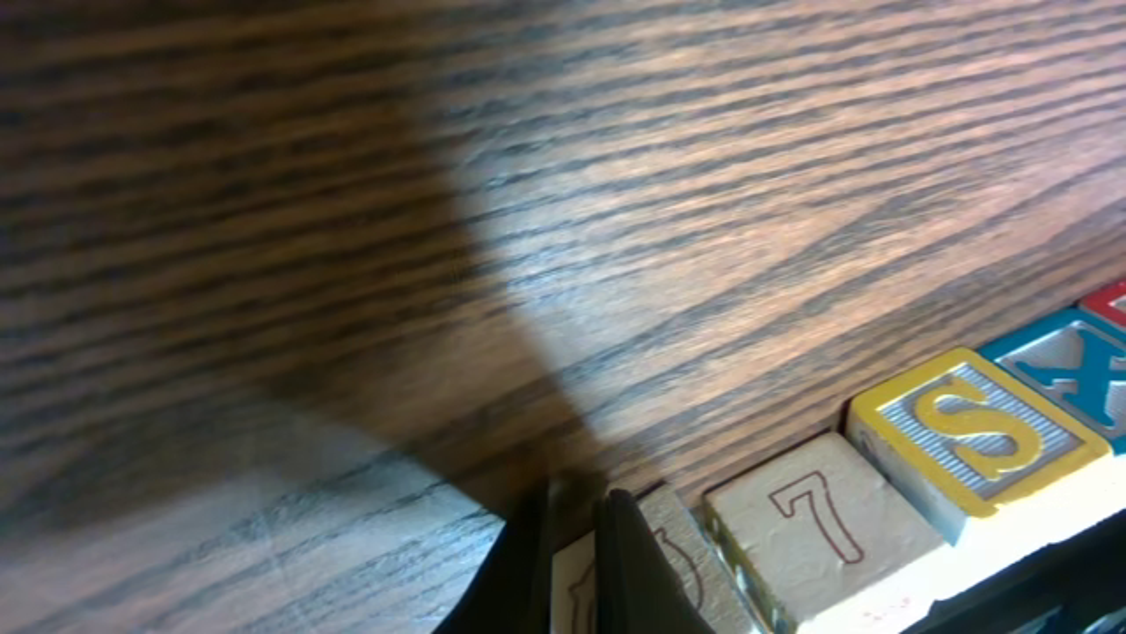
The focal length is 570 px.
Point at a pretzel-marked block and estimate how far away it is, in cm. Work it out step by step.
Location: (998, 465)
Opposite edges: (908, 498), (1060, 410)
Size in the image = sqrt((1060 - 908)^2 + (498 - 410)^2) = 176 px
Real size: about 3.1 cm
Distance = focal length * real size / size in the image = 570 * 3.1 / 176 = 10.0 cm
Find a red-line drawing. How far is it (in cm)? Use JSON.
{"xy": [806, 486], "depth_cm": 10.8}
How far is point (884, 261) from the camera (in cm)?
9.1
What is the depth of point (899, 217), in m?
0.09
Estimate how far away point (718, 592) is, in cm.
9.2
